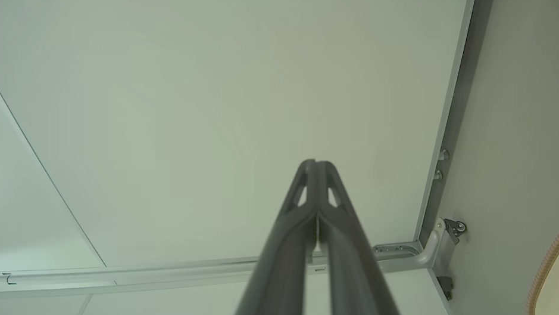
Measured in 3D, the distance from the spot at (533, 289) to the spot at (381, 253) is 70.4cm.
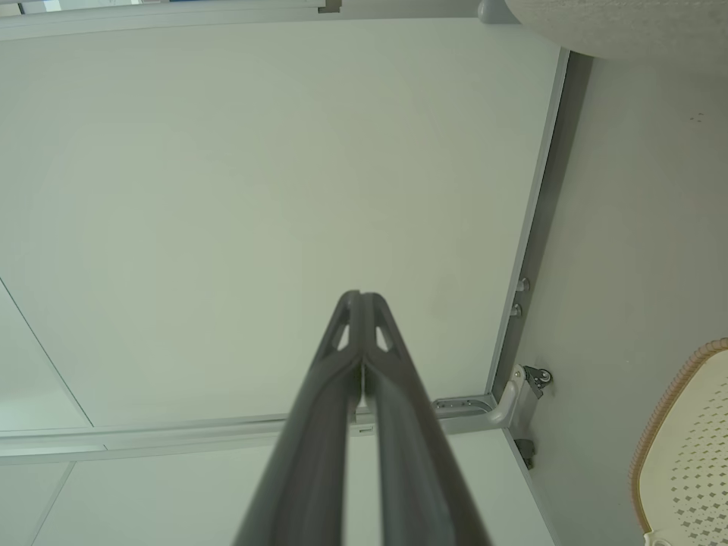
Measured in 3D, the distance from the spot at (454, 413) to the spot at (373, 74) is 90.3cm.
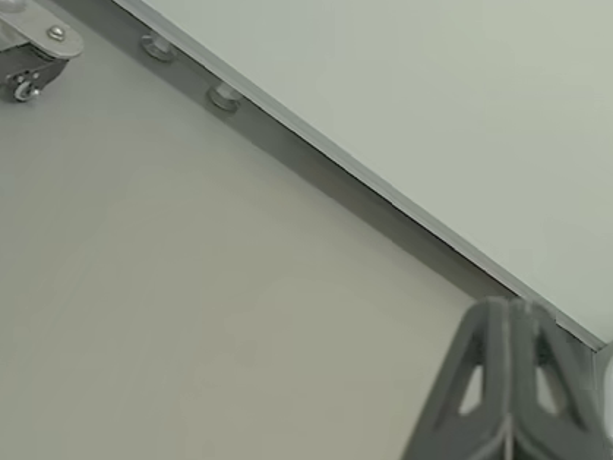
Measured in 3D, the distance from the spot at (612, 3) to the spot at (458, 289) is 42.3cm.
